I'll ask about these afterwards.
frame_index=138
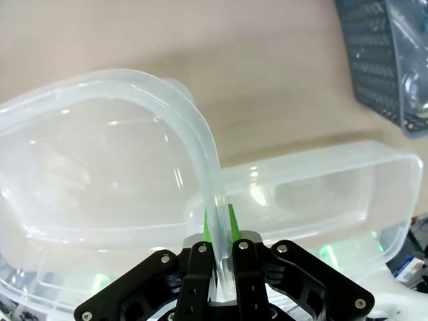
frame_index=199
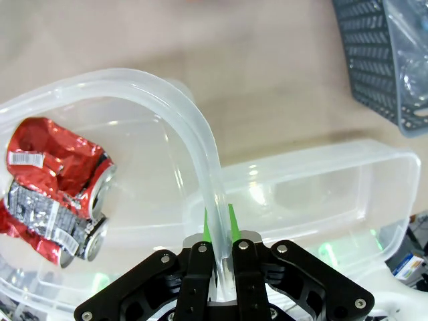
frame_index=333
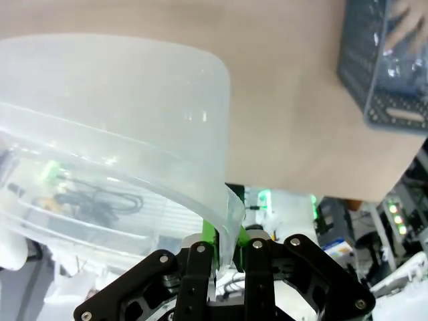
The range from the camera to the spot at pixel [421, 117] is 27 cm.
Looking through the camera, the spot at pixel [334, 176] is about 48 cm away.
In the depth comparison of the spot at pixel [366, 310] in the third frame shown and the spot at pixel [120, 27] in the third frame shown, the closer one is the spot at pixel [366, 310] in the third frame shown.
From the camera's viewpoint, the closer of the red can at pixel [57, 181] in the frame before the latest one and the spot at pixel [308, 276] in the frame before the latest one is the spot at pixel [308, 276] in the frame before the latest one.
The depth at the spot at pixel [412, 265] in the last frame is 100 cm.
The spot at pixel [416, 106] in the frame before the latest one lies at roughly 24 cm from the camera.
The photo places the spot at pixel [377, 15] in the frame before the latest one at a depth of 17 cm.
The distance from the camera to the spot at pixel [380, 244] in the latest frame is 209 cm.
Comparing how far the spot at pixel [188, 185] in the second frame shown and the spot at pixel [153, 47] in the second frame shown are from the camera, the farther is the spot at pixel [188, 185] in the second frame shown.
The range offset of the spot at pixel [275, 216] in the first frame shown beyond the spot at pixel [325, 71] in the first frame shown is 10 cm.
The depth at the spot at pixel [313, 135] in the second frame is 33 cm.
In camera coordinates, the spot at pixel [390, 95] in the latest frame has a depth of 32 cm.
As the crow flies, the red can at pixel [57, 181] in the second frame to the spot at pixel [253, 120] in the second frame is 25 cm.
